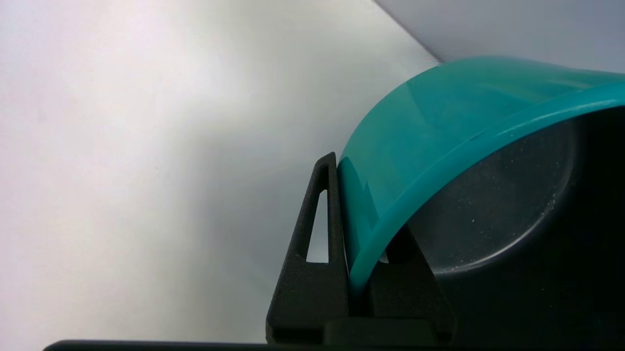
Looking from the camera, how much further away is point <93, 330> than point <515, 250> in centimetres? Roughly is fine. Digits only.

4

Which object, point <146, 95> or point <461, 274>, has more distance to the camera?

point <146, 95>

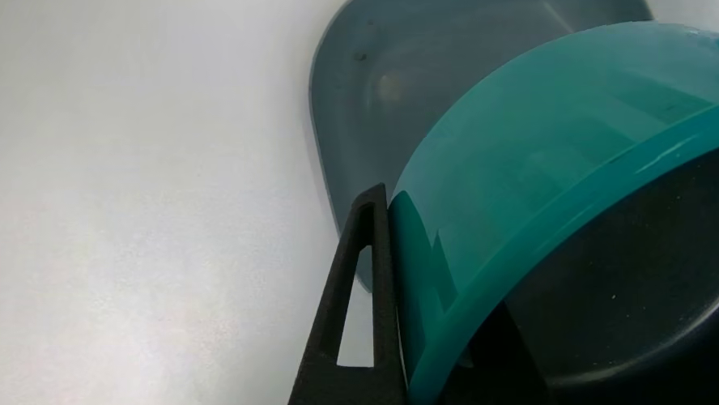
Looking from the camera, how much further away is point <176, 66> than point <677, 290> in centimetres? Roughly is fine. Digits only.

10

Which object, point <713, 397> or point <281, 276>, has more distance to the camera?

point <281, 276>

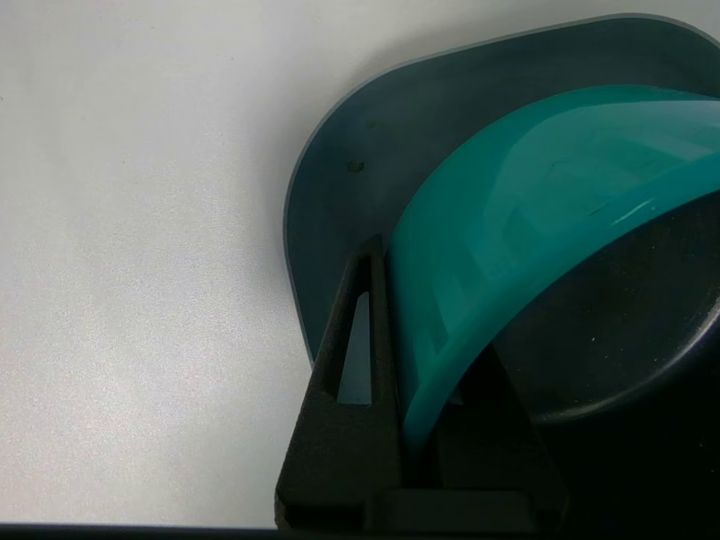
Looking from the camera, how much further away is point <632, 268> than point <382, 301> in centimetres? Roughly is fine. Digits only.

3

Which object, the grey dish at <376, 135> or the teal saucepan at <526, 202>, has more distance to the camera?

grey dish

